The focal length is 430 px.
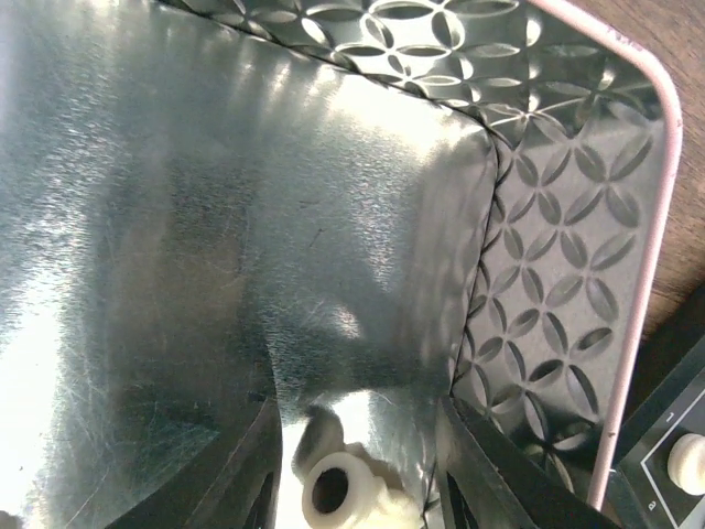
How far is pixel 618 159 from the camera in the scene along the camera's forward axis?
0.256 ft

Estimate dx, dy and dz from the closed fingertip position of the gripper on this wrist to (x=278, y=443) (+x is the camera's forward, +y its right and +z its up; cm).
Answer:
(0.2, -1.8, -0.5)

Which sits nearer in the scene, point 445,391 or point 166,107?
point 166,107

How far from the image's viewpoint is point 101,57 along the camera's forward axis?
80 millimetres

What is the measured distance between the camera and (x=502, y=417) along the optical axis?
0.096 meters

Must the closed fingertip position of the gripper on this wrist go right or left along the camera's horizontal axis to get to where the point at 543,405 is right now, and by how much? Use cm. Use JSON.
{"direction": "right", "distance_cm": 3.7}

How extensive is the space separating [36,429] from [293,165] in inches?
2.88

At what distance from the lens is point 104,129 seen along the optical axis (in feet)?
0.266

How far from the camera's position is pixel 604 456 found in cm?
7.2

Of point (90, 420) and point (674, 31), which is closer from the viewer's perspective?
point (90, 420)

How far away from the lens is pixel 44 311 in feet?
0.266

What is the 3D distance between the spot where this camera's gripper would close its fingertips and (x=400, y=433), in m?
0.021

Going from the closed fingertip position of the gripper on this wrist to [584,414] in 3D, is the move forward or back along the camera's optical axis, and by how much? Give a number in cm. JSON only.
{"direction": "back", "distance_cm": 1.8}

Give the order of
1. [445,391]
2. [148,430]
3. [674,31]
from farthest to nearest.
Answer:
[674,31], [445,391], [148,430]

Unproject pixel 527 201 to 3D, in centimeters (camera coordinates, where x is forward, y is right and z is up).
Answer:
(10.1, 4.0, 1.6)

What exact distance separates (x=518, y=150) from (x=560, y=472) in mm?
71

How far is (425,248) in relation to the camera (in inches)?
4.24

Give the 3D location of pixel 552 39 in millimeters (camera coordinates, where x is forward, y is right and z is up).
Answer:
(67, 31, 36)

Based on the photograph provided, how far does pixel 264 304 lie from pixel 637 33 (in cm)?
13.6

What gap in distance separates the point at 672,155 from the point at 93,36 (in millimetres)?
104

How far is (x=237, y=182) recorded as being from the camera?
0.091m

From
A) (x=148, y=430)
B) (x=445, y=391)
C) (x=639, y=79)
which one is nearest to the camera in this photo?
(x=639, y=79)

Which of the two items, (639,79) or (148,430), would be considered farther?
(148,430)

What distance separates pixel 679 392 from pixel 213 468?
137 mm

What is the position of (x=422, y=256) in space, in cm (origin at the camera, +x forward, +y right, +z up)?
(10.8, 1.6, 0.3)

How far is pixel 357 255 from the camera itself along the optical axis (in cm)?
10.2

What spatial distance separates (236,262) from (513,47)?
0.219 ft
